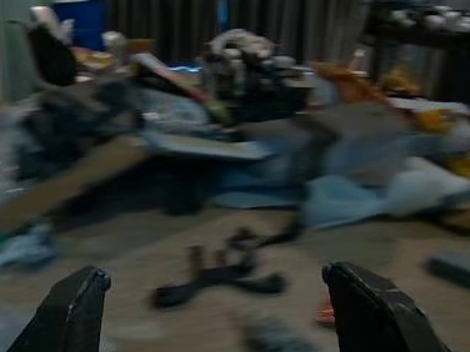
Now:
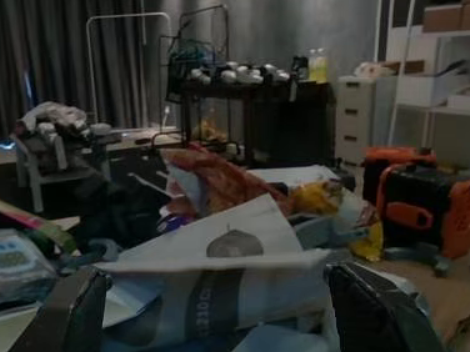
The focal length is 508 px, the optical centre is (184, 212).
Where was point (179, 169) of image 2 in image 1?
[320, 78]
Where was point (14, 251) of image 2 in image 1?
[190, 112]
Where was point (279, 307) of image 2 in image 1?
[354, 169]
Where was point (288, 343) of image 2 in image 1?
[353, 192]
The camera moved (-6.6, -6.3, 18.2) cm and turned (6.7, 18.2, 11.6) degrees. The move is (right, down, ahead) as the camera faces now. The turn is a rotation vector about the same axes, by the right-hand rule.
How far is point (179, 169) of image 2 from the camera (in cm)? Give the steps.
Match in image 1: (320, 78)
Lens distortion: small
With the camera's turn undone = (320, 78) rotated by (-6.7, -18.2, -11.6) degrees = (133, 135)
Disparity in x = 133 − 179 = -46 px
Pixels from centre = 133 − 184 = -51 px
Depth = (focal length × move right − pixels from centre × move ahead) / disparity = (508 × (-6.6) − (-51) × 18.2) / (-46) = (-3352.8 − (-928.2)) / (-46) = -2424.6 / (-46) = 52.7 cm
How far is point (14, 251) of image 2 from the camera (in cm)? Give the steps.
Match in image 1: (190, 112)
Lens distortion: small
With the camera's turn undone = (190, 112) rotated by (-6.7, -18.2, -11.6) degrees = (10, 187)
Disparity in y = 187 − 251 = -64 px
Pixels from centre = 187 − 212 = -25 px
Depth = (focal length × move down − pixels from centre × move ahead) / disparity = (508 × (-6.3) − (-25) × 18.2) / (-64) = (-3200.4 − (-455)) / (-64) = -2745.4 / (-64) = 42.9 cm
